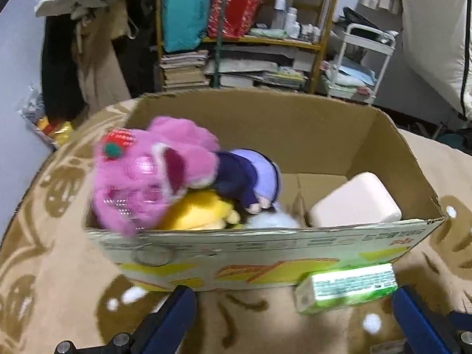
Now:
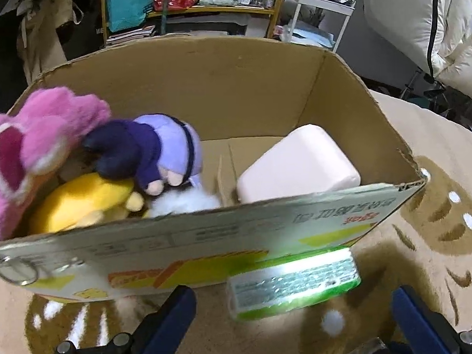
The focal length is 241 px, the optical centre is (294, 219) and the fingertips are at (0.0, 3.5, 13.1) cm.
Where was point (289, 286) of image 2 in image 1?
[350, 285]
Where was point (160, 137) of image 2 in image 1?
[257, 170]
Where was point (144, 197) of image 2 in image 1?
[242, 214]
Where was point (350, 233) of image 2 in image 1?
[393, 252]
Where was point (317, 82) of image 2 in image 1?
[369, 135]
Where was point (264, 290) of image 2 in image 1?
[334, 286]
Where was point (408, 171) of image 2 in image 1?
[434, 211]
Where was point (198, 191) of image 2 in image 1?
[284, 214]
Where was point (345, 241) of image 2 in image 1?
[389, 258]
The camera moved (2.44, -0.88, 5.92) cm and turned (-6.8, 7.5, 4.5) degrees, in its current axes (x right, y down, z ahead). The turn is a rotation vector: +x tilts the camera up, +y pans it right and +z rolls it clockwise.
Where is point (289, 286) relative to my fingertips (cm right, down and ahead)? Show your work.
Match in image 1: (350, 285)
Lens distortion: small
Corrected for the turn = (350, 285) rotated by (6.8, -7.5, -4.5) degrees = (320, 251)
Parallax in y = 251 - 286 = -35 px
Pixels from centre = 251 - 219 = 32 px
Depth = (focal length * move down - pixels from centre * move ahead) / parallax = (241 * (-0.88) - 32 * 5.92) / (-35) = (-212.08 - 189.44) / (-35) = -401.52 / (-35) = 11.5 cm
Right of the camera = (x - centre x) * depth / focal length = (289 - 294) * 11.5 / 241 = -0.2 cm
Down from the camera = (y - centre y) * depth / focal length = (286 - 219) * 11.5 / 241 = 3.2 cm
From the fingertips = (right, down, depth) - fingertips = (-0.2, 3.2, 11.5) - (0.0, 3.5, 13.1) = (-0.2, -0.3, -1.6) cm
Would closing now pinch that exact spot? yes
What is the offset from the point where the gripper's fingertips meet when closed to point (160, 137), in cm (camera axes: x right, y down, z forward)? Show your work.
Match in image 1: (257, 170)
Lens distortion: too large to triangulate
Estimated depth ~ 13.0 cm
Right of the camera ~ -8.6 cm
Down from the camera ~ -5.2 cm
From the fingertips = (right, down, depth) - fingertips = (-8.6, -5.2, 13.0) - (0.0, 3.5, 13.1) = (-8.6, -8.7, -0.1) cm
Would closing now pinch that exact spot? no
